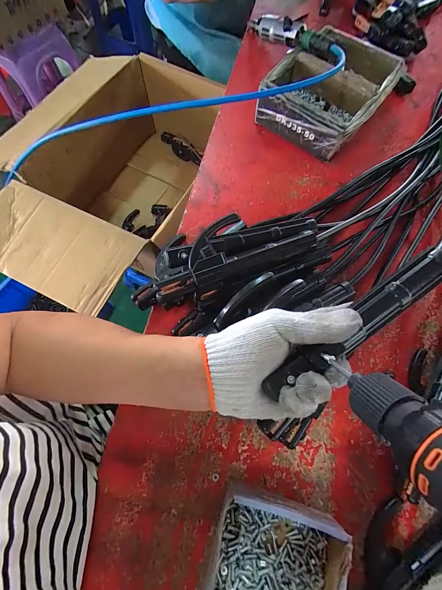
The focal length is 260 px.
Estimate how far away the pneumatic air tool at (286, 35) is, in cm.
53.5
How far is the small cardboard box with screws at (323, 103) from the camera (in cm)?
49.9
